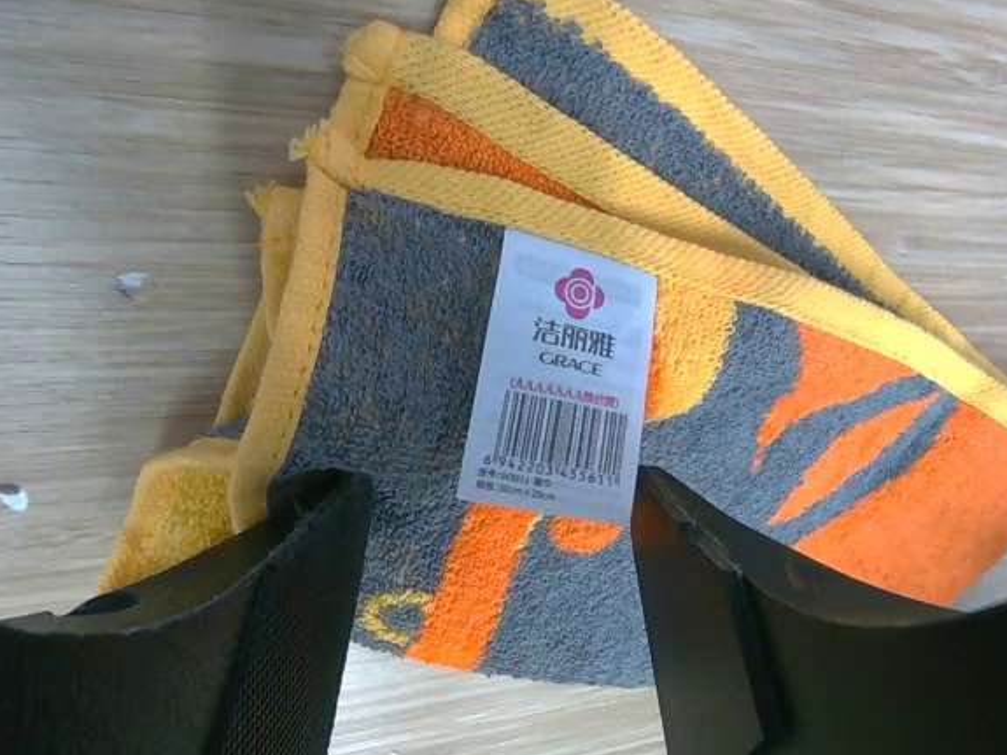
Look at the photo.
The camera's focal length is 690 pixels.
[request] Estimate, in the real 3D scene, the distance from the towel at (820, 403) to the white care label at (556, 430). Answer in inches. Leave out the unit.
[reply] 3.1
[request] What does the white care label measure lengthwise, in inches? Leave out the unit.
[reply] 2.0
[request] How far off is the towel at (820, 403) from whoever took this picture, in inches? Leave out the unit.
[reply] 6.8
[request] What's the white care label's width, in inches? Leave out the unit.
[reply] 1.3
